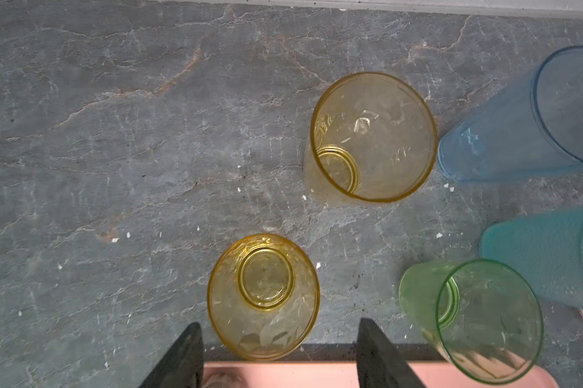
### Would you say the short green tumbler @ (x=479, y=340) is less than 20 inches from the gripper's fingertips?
yes

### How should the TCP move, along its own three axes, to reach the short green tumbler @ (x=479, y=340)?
right 7.0 inches; down 5.8 inches; forward 4.0 inches

